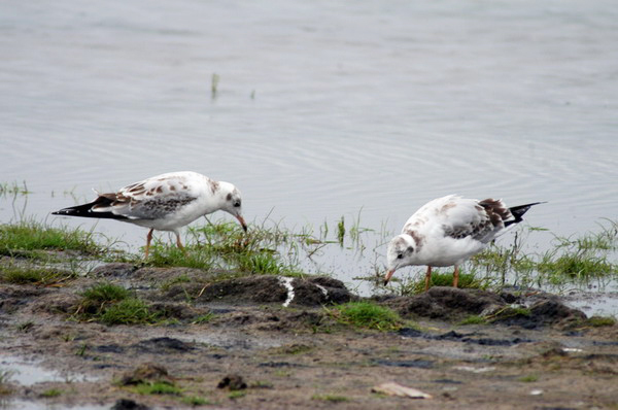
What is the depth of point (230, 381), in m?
12.94
